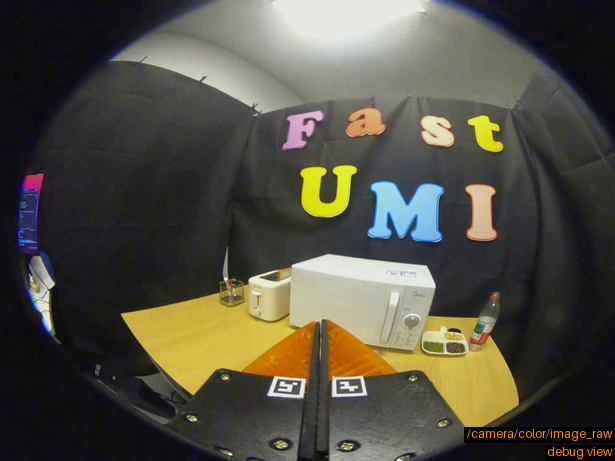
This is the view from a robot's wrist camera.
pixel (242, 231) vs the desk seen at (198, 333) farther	pixel (242, 231)
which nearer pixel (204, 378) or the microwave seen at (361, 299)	pixel (204, 378)
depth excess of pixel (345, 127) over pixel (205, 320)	47 centimeters
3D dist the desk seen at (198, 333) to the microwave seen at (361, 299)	49 centimeters
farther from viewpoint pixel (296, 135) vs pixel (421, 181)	pixel (296, 135)
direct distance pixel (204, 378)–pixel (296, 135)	137 centimeters
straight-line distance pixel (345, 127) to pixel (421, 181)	57 centimeters
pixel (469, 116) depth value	73 centimeters
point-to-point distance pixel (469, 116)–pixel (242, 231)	156 centimeters
